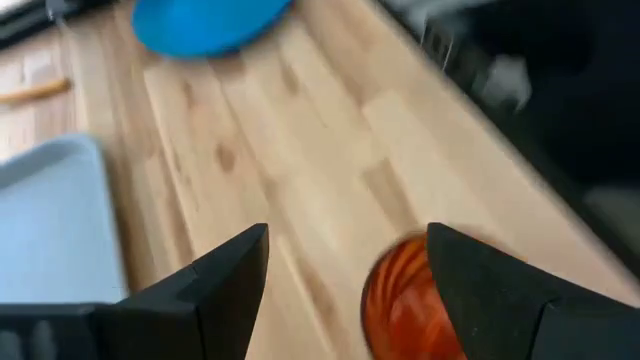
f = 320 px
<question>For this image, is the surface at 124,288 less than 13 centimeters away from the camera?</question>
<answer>no</answer>
